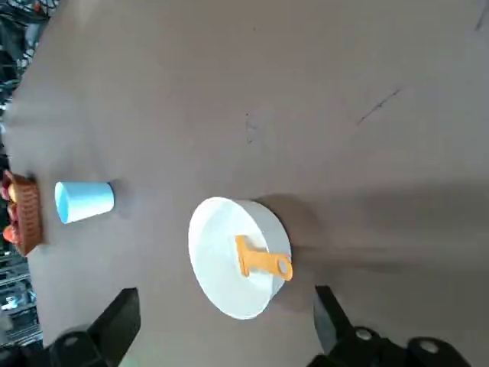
**Estimate depth: the plate near [234, 256]. Use centimeters. A rough figure will do.**
approx. 33 cm

